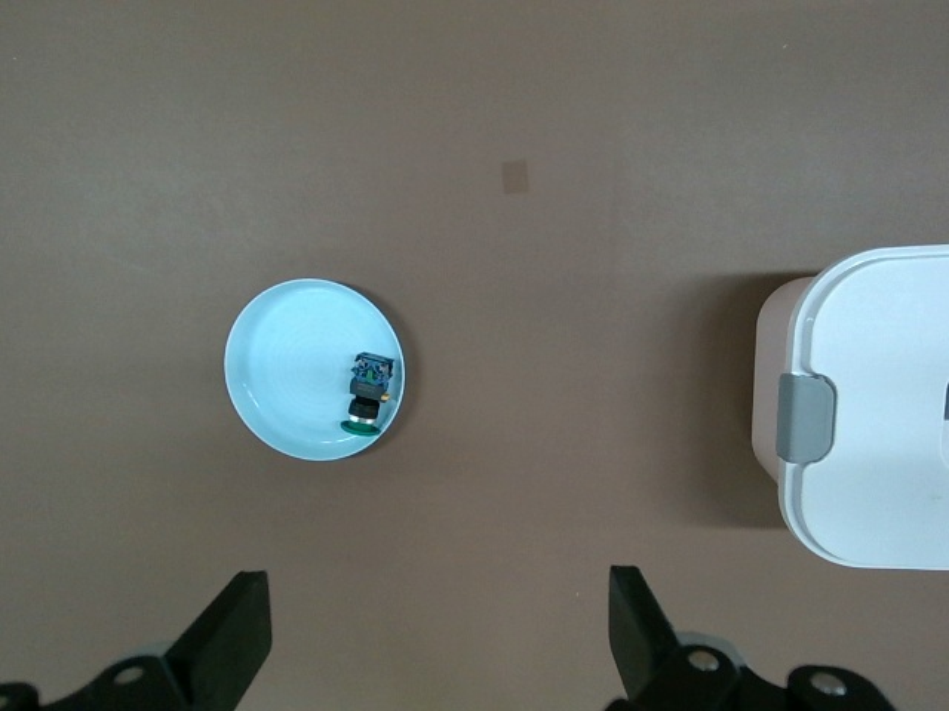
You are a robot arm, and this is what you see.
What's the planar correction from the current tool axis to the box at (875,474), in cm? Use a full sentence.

It's 29.7 centimetres right and 4.1 centimetres down in the gripper's frame.

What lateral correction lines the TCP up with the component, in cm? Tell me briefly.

Maybe 9.9 centimetres left.

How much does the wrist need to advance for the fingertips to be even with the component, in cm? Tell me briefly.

Roughly 39.4 centimetres.

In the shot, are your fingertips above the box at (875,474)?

No.

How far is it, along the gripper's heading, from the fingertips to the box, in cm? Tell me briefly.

Roughly 24.6 centimetres.

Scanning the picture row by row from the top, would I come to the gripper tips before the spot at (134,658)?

Yes.

